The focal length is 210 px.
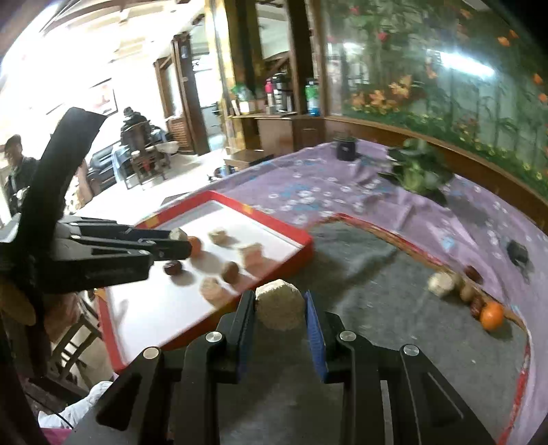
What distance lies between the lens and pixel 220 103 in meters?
1.933

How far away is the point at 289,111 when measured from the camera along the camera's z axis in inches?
62.02

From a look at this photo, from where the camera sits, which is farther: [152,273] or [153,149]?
[153,149]

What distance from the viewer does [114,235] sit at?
155 mm

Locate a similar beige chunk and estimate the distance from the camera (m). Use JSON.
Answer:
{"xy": [280, 305], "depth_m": 0.106}

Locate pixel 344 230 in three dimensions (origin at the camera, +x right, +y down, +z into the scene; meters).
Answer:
(0.098, -0.019, 0.293)

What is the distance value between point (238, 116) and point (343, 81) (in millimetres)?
1095

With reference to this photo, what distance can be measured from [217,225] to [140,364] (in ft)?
0.983

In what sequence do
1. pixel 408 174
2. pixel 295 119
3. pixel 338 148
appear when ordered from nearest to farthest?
1. pixel 408 174
2. pixel 338 148
3. pixel 295 119

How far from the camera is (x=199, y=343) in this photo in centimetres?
6.9

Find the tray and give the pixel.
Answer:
(301, 245)

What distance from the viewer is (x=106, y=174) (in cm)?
295.9

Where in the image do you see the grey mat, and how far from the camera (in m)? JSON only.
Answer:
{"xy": [377, 291], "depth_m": 0.217}

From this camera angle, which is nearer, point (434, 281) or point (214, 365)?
point (214, 365)

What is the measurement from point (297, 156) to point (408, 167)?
310 millimetres

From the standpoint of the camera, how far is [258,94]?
1.773 meters

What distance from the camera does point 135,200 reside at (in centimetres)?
235.7

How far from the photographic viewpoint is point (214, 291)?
21.3 cm

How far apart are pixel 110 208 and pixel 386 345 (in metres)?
3.358

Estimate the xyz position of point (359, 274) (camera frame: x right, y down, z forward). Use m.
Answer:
(0.099, 0.036, 0.236)
